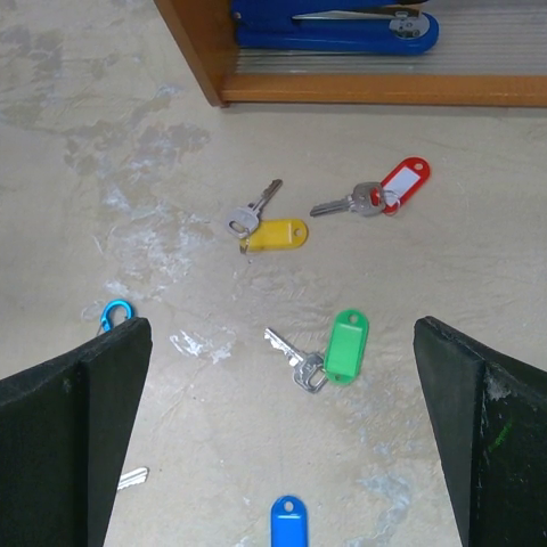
If the photo were a map with north at the top, would the blue stapler near (334, 29) be north of the green-tagged key near (328, 351)?
(A) no
(B) yes
Answer: B
Viewed upside down, would the blue stapler near (334, 29) look lower in the photo than the blue tag near (288, 522)?
(A) yes
(B) no
Answer: A
